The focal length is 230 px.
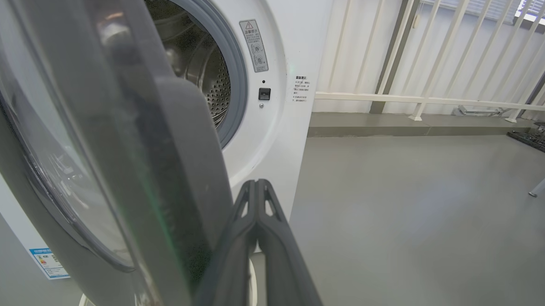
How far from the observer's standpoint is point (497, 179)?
3.742ft

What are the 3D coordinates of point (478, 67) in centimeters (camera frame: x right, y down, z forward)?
(136.2, -56.7, 148.3)

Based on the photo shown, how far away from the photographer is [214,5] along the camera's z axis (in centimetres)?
31.7

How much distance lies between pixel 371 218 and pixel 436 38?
3.976ft

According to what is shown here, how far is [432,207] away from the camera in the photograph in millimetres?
909

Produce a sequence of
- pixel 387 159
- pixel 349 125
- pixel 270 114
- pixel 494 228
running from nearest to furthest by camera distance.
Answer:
pixel 270 114, pixel 494 228, pixel 387 159, pixel 349 125

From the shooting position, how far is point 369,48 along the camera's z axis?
1.30 m

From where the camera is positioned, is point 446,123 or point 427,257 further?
point 446,123

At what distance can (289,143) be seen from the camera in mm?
458

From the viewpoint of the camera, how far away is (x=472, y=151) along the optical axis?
1413 millimetres

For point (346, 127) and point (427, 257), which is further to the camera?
point (346, 127)

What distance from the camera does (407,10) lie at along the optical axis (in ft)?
3.96

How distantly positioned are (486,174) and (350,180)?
764mm

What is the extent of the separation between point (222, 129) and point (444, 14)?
5.119 ft

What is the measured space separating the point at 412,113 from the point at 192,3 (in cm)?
175.2

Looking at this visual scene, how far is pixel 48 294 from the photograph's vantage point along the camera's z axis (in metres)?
0.47

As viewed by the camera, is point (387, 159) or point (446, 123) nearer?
point (387, 159)

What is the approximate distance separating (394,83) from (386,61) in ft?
0.57

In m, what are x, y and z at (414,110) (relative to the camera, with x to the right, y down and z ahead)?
(0.995, -0.296, 1.616)

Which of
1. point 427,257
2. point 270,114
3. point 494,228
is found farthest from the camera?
point 494,228

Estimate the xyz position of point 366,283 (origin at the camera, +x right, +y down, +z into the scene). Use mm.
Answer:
(243, 338, 607)

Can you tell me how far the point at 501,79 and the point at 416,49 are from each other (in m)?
0.80

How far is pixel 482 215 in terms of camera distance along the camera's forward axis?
35.18 inches
